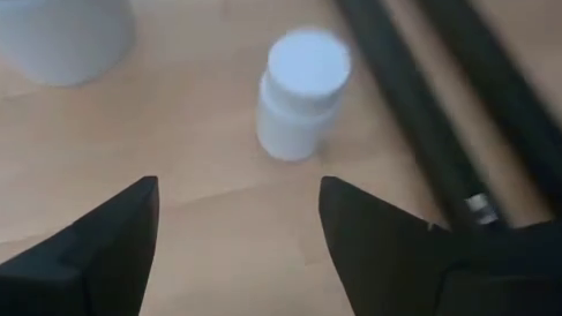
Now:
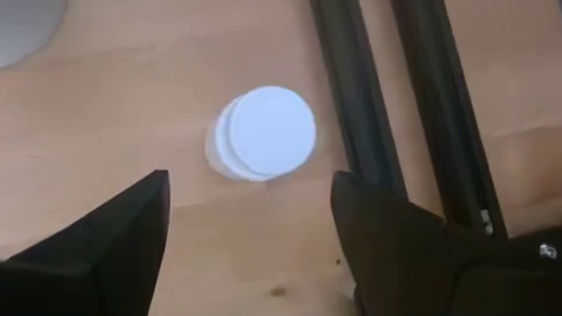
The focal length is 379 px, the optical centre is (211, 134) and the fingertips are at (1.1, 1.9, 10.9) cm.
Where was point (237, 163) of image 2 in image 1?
[278, 97]
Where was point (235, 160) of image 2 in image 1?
[277, 94]
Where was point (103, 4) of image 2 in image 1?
[162, 32]
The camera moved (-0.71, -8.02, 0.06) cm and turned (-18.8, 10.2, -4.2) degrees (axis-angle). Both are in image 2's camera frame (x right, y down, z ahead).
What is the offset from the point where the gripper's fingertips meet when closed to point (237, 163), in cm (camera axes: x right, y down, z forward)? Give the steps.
In image 1: (278, 97)
Lens distortion: small
Corrected for the turn = (278, 97) rotated by (18.8, -10.2, 4.2) degrees = (220, -33)
Parallax in y = -33 - 163 = -196 px
Pixels from centre = -33 - 134 = -167 px
Depth = (focal length * move down - pixels from centre * move ahead) / parallax = (379 * (-8.02) - (-167) * 0.06) / (-196) = (-3039.58 - (-10.02)) / (-196) = -3029.56 / (-196) = 15.5 cm
Right of the camera = (x - centre x) * depth / focal length = (237 - 211) * 15.5 / 379 = 1.1 cm
Down from the camera = (y - centre y) * depth / focal length = (163 - 134) * 15.5 / 379 = 1.2 cm
Offset = (right, down, depth) - fingertips = (1.1, 1.2, 15.5) - (1.1, 1.9, 10.9) = (0.0, -0.7, 4.6) cm
Between the fingers? no
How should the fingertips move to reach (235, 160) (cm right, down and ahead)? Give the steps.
In image 1: (277, 94)
Lens distortion: small
Corrected for the turn = (277, 94) rotated by (18.8, -10.2, 4.2) degrees = (219, -37)
Parallax in y = -37 - 160 = -197 px
Pixels from centre = -37 - 134 = -171 px
Depth = (focal length * move down - pixels from centre * move ahead) / parallax = (379 * (-8.02) - (-171) * 0.06) / (-197) = (-3039.58 - (-10.26)) / (-197) = -3029.32 / (-197) = 15.4 cm
Right of the camera = (x - centre x) * depth / focal length = (235 - 211) * 15.4 / 379 = 1.0 cm
Down from the camera = (y - centre y) * depth / focal length = (160 - 134) * 15.4 / 379 = 1.1 cm
Offset = (right, down, depth) - fingertips = (1.0, 1.1, 15.4) - (1.1, 1.9, 10.9) = (-0.1, -0.8, 4.5) cm
Between the fingers? no
